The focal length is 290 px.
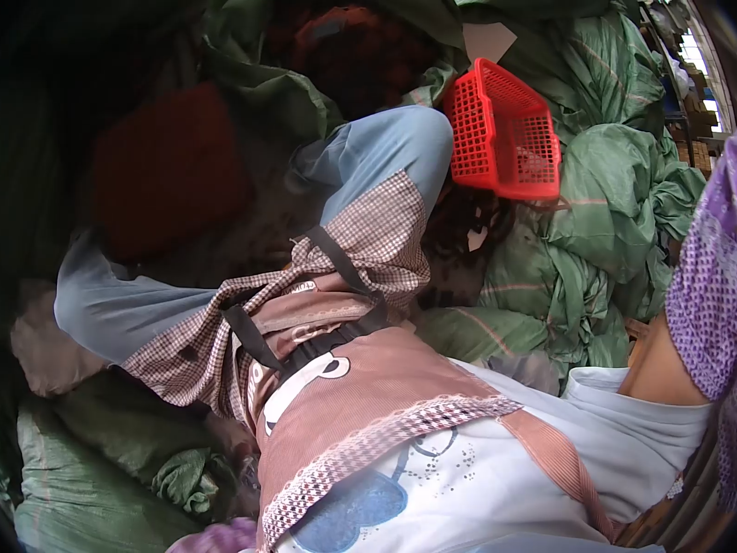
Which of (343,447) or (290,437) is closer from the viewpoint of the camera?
(343,447)

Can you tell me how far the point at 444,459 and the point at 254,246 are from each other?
68.2cm

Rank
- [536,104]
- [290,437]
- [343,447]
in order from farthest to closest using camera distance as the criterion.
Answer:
1. [536,104]
2. [290,437]
3. [343,447]

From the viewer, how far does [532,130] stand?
2.794 feet

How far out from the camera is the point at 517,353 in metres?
0.751

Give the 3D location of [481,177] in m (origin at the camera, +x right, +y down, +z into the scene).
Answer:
(0.261, -0.229, 0.591)

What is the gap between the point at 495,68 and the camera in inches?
21.87

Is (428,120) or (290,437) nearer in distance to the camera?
(290,437)

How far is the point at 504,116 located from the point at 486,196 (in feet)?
1.012

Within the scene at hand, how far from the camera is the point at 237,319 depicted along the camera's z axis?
28.0cm

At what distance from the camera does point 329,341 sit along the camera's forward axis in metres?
0.308

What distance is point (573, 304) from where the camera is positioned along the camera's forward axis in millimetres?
844

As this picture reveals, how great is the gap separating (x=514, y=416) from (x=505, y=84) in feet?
3.026

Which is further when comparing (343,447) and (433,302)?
(433,302)

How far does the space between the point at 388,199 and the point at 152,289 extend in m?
0.367

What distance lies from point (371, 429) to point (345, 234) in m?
0.286

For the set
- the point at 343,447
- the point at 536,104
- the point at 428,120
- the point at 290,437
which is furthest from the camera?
the point at 536,104

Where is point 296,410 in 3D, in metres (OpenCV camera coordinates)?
(-0.059, 0.109, 0.207)

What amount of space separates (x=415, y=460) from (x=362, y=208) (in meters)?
0.318

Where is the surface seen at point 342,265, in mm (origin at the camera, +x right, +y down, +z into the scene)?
(-33, -14, 362)

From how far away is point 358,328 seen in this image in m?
0.336

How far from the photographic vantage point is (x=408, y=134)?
357mm

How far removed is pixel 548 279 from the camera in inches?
34.20
